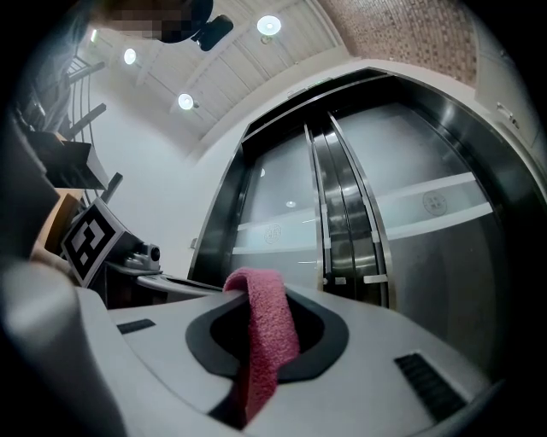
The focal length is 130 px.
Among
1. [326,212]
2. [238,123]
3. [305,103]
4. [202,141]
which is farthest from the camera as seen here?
[202,141]

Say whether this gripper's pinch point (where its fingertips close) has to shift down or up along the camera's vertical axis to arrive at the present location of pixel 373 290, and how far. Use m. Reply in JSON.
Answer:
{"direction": "down", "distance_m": 0.216}

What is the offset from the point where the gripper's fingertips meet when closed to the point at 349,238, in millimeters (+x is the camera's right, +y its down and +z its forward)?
(347, 38, 401)

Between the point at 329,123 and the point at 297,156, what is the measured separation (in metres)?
0.452

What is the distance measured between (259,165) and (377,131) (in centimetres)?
109.2

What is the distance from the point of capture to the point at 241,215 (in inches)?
42.14

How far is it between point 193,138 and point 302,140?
4733mm

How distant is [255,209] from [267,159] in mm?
607

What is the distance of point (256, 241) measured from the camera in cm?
84.0

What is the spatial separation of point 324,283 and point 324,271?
0.150 feet

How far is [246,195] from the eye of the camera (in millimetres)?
1171

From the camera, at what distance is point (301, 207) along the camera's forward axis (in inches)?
29.49

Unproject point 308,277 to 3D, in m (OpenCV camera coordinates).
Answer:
(0.168, 0.275, 0.544)

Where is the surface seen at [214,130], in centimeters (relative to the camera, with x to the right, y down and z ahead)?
(-182.3, -280.9, 344.7)

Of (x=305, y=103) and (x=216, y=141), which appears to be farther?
(x=216, y=141)

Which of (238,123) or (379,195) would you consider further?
(238,123)

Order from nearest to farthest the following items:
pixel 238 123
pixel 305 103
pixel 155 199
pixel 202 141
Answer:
pixel 305 103 < pixel 155 199 < pixel 238 123 < pixel 202 141

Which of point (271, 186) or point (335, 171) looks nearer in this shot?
point (335, 171)

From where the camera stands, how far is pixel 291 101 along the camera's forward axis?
1322 mm

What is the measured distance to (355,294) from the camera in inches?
15.55

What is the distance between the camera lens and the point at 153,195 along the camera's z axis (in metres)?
2.649

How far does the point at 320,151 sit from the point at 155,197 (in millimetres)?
3896

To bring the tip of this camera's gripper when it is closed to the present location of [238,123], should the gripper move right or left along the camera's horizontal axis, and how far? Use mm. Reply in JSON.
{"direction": "left", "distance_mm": 947}

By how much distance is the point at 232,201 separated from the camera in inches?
45.11

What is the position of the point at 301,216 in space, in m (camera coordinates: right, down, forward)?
(0.167, -0.008, 0.722)

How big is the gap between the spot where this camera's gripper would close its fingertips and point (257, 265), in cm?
68.7

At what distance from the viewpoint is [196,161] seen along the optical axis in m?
3.840
